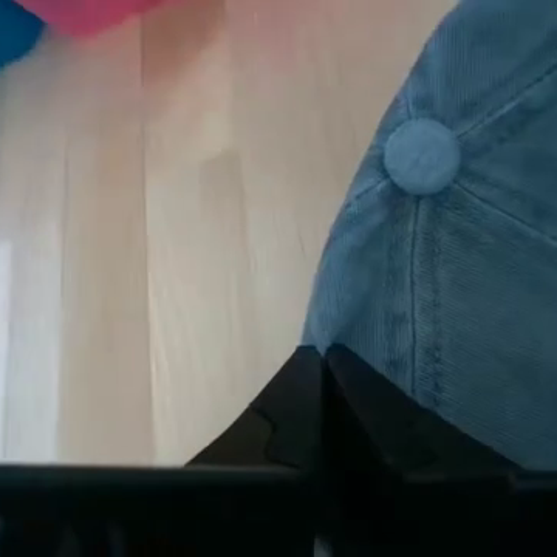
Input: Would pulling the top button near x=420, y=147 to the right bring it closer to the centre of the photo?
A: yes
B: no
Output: B: no
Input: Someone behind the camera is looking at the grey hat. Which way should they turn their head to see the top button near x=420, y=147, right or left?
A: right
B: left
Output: B: left
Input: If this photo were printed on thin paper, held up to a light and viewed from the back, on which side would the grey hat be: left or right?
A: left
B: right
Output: A: left
